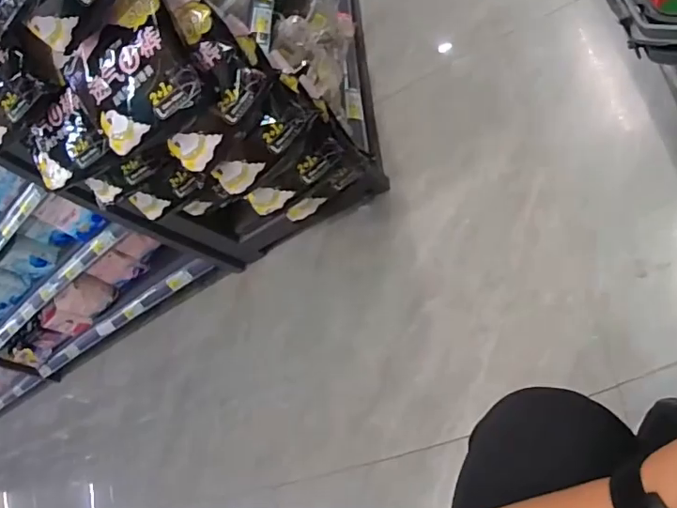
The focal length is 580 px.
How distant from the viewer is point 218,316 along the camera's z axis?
1.592m

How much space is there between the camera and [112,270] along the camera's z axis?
159.7 centimetres

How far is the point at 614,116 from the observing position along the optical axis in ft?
3.220

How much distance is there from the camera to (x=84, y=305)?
65.36 inches

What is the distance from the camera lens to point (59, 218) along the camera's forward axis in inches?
49.04

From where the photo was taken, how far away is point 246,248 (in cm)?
147.7

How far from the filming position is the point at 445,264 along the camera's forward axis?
1122 mm

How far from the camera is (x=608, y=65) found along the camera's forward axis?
3.350 ft

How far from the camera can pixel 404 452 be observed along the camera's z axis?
0.994m
